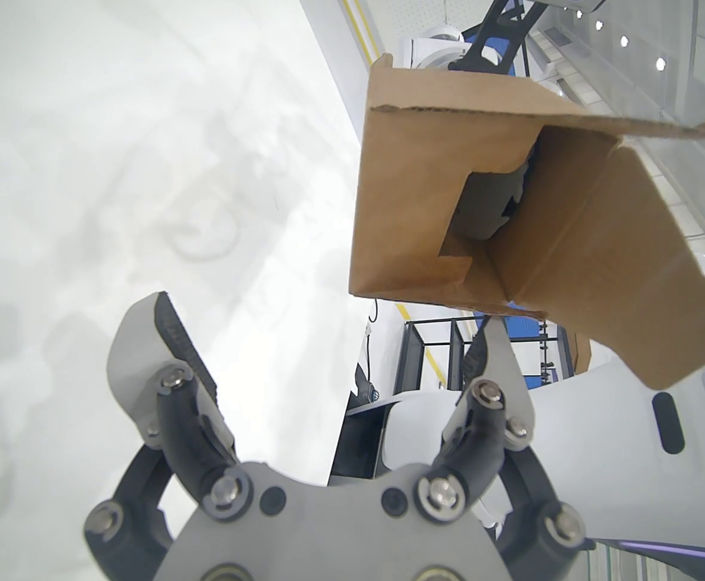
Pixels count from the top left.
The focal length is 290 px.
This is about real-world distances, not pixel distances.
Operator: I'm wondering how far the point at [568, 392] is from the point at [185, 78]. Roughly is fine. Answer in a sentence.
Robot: Measured point to point, the point at [185, 78] and the point at [568, 392] are 631 millimeters apart.
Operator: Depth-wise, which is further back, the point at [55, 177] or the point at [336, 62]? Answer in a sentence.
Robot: Measured from the camera, the farther of the point at [55, 177] and the point at [336, 62] is the point at [336, 62].
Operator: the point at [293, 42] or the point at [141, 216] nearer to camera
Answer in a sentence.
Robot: In the comparison between the point at [293, 42] and the point at [141, 216], the closer to the camera is the point at [141, 216].
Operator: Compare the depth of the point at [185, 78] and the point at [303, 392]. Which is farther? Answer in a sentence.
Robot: Of the point at [185, 78] and the point at [303, 392], the one farther from the camera is the point at [303, 392].
